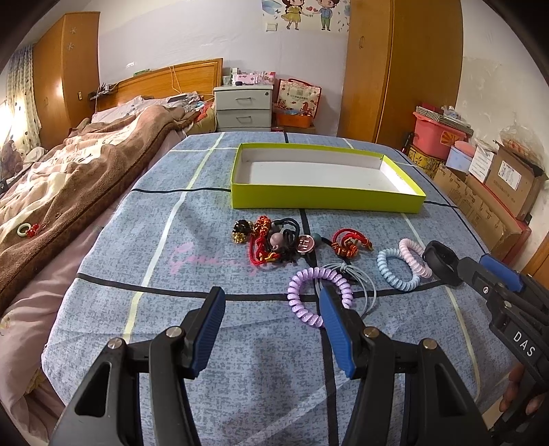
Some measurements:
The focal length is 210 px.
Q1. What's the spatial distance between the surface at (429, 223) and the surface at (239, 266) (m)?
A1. Approximately 0.276m.

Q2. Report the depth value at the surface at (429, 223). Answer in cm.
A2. Approximately 25.0cm.

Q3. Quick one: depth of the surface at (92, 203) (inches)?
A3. I'd say 15.1in.

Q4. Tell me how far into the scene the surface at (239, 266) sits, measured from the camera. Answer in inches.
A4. Estimated at 7.4in.

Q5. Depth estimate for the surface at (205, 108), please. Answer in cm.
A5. The depth is 125.4cm.

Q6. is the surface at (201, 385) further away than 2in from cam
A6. Yes

